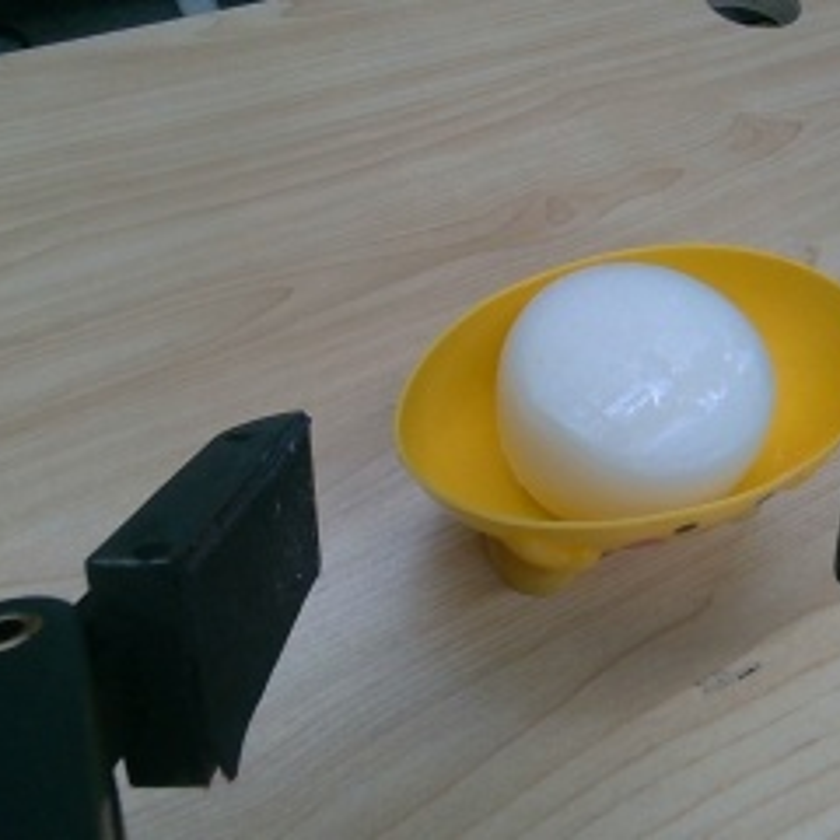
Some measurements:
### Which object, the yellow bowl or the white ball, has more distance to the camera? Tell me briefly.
That's the yellow bowl.

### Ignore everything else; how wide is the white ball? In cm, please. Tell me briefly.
Something like 6.3 cm.

